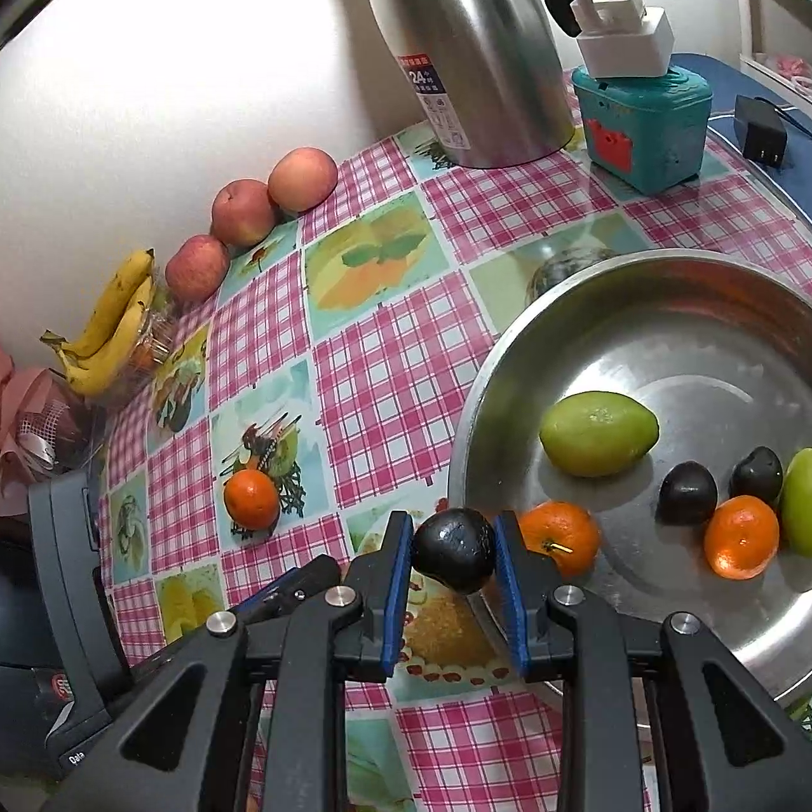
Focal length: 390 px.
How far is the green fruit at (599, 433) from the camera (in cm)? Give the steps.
True size ≈ 3.6 cm
Edge pixels: (599, 391), (599, 476)
Size in the image = 476 - 391 = 85 px
Distance = focal length × true size / size in the image = 390 × 3.6 / 85 = 16.5 cm
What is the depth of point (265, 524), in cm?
22.6
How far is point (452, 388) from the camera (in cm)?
22.1
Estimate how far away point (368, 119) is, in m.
0.324
